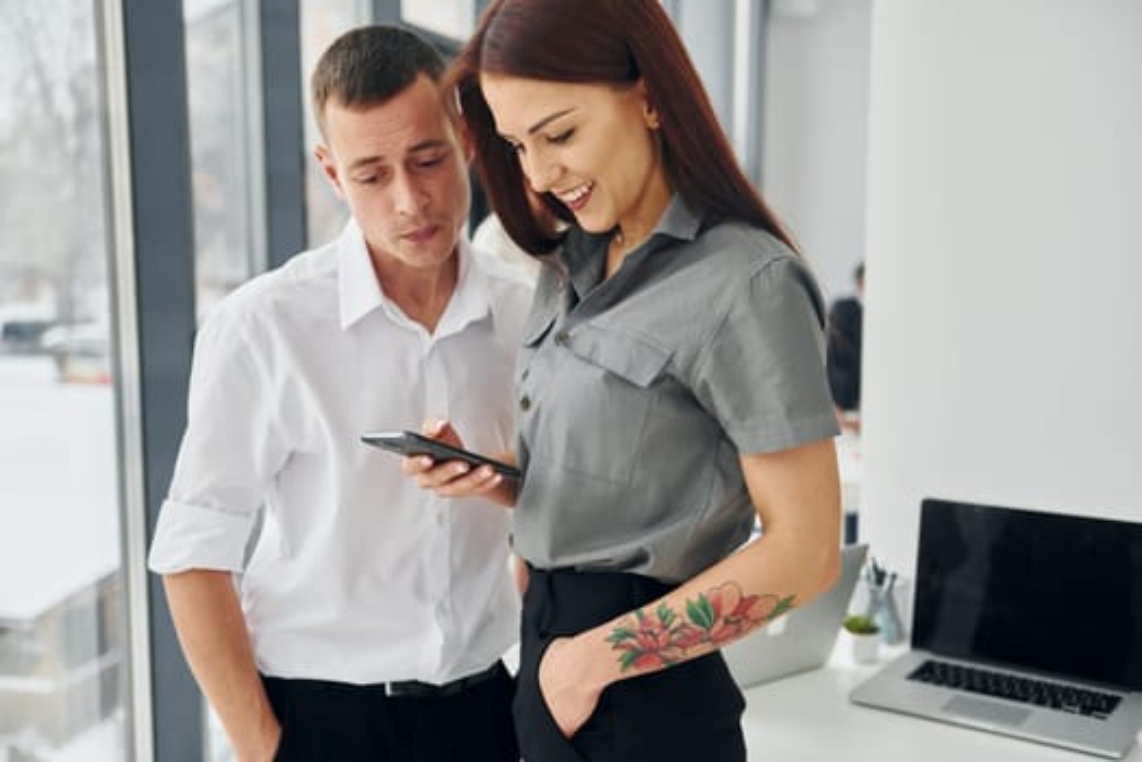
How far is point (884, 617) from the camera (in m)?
2.352
